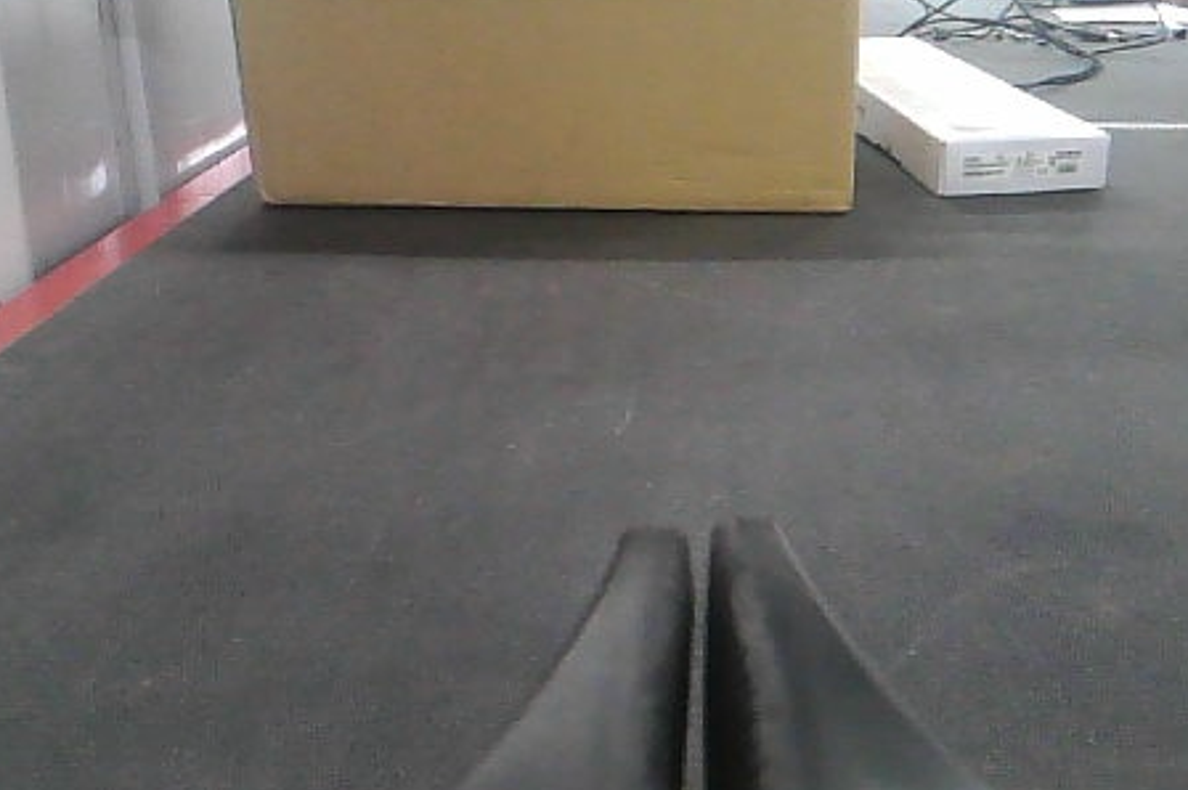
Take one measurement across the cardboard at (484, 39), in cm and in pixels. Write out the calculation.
True size ~ 44.6 cm
Opposite edges: (238, 38), (854, 42)
Apparent size = sqrt((854 - 238)**2 + (42 - 38)**2) = 616 px
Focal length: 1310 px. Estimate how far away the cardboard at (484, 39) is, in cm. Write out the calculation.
Depth = focal length * true size / apparent size = 1310 * 44.6 / 616 = 94.8 cm
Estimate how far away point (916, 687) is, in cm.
42.6
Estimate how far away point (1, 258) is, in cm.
86.1
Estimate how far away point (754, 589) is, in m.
0.105
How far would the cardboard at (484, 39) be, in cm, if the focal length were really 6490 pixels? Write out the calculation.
Depth = focal length * true size / apparent size = 6490 * 44.6 / 616 = 469.9 cm
